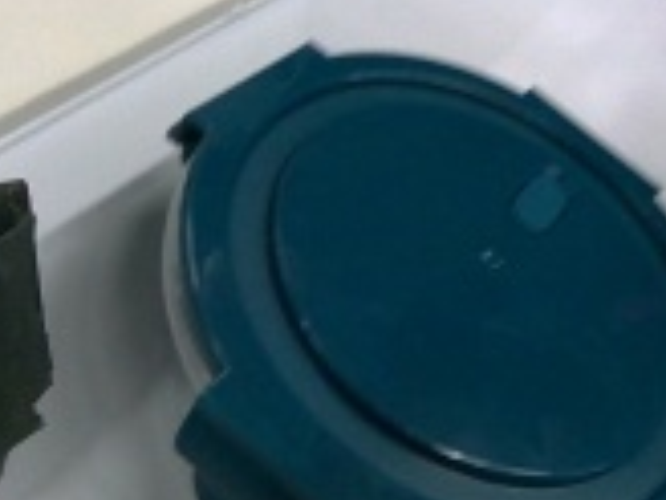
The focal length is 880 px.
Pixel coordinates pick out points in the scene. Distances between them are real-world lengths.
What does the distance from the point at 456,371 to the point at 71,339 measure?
0.109 metres

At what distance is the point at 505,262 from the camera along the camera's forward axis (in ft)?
0.698

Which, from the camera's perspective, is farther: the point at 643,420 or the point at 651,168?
the point at 651,168

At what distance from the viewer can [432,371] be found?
0.608ft

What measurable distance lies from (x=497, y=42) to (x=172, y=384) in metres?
0.235

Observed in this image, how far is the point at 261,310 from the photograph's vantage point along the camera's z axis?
18.2 centimetres

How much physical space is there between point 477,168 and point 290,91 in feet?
0.172

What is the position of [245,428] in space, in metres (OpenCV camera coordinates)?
(-0.016, 0.033, 0.166)

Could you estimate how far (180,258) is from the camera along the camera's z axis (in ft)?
0.603

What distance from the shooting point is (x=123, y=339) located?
245mm

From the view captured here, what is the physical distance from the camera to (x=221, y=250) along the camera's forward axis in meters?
0.187

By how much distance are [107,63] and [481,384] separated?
0.170m

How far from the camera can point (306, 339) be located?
18.0 cm

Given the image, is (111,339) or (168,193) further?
(168,193)

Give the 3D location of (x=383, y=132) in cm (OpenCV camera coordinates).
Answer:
(1.3, -3.0, 22.5)

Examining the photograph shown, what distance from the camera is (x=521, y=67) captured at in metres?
0.392

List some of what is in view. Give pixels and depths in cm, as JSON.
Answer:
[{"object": "container", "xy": [460, 315], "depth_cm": 19.8}]

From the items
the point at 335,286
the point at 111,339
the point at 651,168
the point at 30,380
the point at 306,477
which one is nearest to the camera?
the point at 30,380
